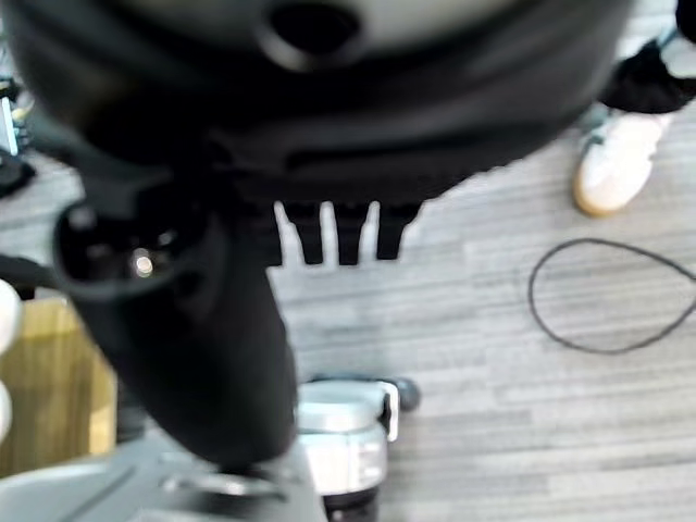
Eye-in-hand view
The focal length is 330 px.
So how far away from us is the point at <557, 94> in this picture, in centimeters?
I'd say 4.8 cm.
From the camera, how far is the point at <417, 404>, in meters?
It's roughly 0.513 m from the lens.
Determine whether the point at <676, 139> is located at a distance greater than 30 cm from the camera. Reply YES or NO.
YES
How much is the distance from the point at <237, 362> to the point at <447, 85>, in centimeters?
About 7.3 cm.
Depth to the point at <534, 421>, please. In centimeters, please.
49.1 cm from the camera.
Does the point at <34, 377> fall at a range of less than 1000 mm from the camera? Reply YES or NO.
YES
